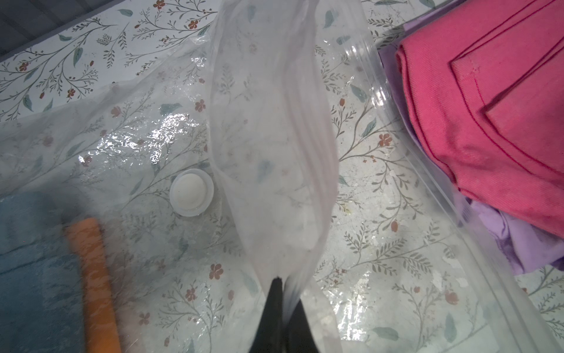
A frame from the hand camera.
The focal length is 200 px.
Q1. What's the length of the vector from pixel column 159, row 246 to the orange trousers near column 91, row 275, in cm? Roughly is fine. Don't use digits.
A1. Seven centimetres

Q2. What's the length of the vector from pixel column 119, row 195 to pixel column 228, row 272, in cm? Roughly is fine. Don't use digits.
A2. Seventeen centimetres

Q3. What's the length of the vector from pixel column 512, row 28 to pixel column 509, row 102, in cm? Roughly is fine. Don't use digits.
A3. Seven centimetres

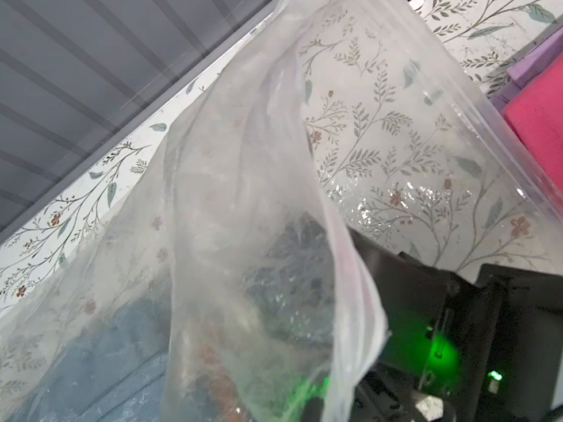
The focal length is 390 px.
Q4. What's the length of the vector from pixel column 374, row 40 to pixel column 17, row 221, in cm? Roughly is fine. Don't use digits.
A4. Fifty-six centimetres

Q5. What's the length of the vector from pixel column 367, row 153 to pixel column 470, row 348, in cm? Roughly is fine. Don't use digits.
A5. Twenty-four centimetres

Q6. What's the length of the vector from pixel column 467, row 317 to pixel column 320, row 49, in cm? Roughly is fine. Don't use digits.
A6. Thirty-five centimetres

